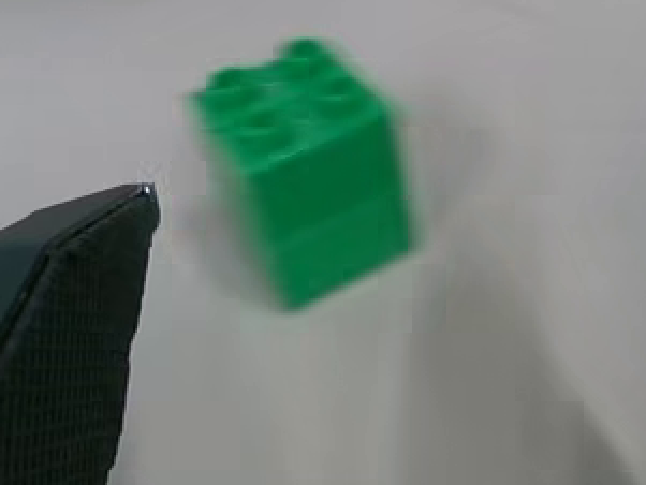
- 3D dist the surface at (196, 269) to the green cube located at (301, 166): 4.8cm
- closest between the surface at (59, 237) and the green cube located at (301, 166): the surface at (59, 237)
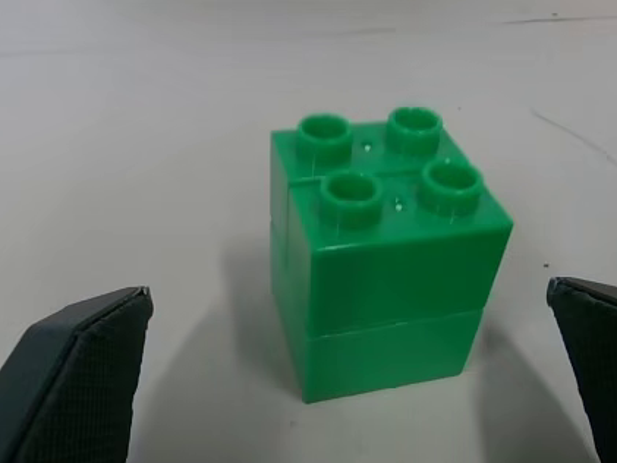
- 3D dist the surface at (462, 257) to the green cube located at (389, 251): 1.3cm
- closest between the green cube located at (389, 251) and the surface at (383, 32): the green cube located at (389, 251)
